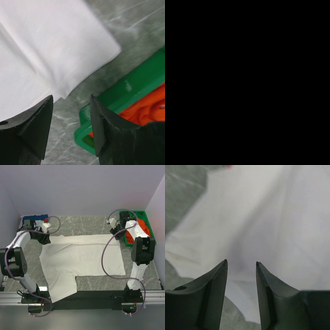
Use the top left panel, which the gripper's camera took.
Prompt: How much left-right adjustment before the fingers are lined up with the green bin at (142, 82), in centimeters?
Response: 9.4 centimeters right.

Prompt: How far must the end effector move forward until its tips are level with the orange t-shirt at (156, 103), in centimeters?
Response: 3.5 centimeters.

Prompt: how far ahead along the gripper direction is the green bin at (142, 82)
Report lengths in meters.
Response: 0.034 meters.

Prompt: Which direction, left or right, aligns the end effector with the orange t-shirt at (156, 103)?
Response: Right.

